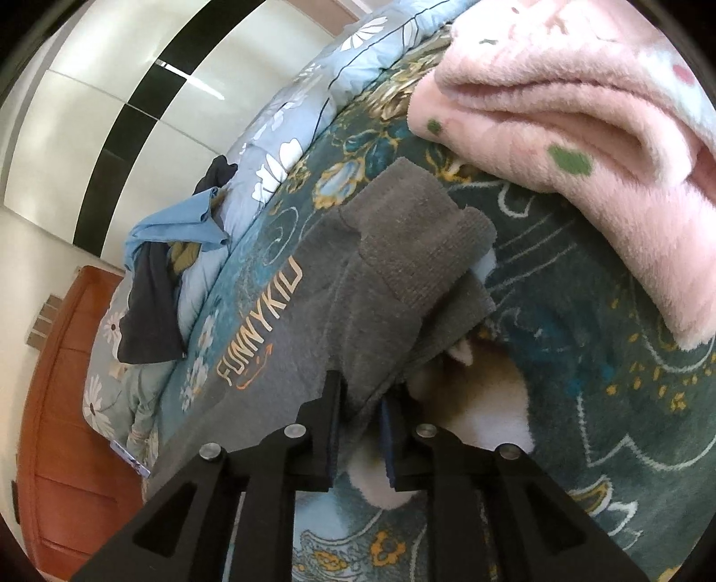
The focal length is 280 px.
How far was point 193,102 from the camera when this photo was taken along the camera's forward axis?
1028 millimetres

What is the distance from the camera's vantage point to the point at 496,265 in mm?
122

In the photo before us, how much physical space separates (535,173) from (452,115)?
0.227 ft

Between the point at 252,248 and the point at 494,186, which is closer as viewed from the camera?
the point at 494,186

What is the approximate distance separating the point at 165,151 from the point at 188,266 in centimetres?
134.3

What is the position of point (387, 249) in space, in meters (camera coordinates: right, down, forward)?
(0.013, -0.026, 0.118)

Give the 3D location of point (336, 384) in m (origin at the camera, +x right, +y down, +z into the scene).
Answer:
(-0.009, 0.032, 0.110)

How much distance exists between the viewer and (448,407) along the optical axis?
11.6 centimetres

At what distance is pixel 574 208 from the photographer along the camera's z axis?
0.315 ft

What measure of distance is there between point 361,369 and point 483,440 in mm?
62

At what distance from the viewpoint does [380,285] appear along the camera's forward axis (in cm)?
11.5

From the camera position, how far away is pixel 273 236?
1.088 ft

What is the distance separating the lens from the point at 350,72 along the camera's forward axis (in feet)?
0.987

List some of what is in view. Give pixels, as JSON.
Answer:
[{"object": "folded pink fleece", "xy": [581, 134]}, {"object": "dark green floral bedspread", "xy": [604, 402]}]

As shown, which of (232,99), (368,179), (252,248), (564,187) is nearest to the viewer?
(564,187)

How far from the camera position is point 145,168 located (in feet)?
3.717

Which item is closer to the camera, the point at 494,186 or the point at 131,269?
the point at 494,186

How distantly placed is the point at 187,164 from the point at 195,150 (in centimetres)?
10.1
